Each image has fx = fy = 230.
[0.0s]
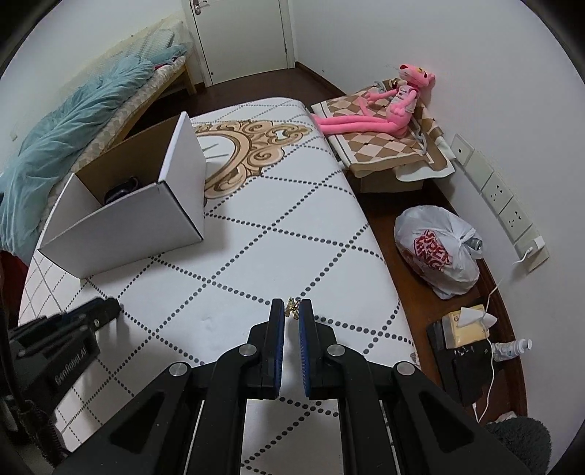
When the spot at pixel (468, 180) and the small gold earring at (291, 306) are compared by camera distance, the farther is the spot at pixel (468, 180).
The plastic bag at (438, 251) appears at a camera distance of 17.2 inches.
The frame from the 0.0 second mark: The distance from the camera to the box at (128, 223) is 5.4 inches.
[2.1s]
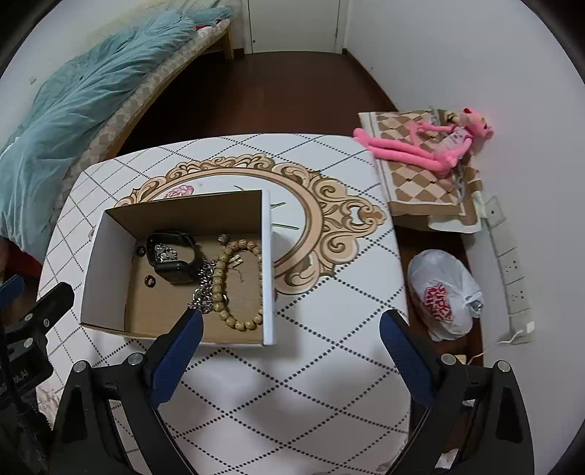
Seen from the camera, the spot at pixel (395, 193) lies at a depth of 22.0 inches.
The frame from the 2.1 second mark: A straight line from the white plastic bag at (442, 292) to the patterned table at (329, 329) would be 18.2 inches long.
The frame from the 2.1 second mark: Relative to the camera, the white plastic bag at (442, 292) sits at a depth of 19.2 inches.
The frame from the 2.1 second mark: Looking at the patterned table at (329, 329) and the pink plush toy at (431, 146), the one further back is the pink plush toy.
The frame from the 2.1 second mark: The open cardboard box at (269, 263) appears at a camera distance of 6.0 inches.
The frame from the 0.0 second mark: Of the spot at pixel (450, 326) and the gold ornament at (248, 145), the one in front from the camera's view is the gold ornament at (248, 145).
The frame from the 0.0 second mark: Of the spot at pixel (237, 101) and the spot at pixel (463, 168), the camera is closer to the spot at pixel (463, 168).
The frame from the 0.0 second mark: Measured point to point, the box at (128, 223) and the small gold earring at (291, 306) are 5.3 inches apart.
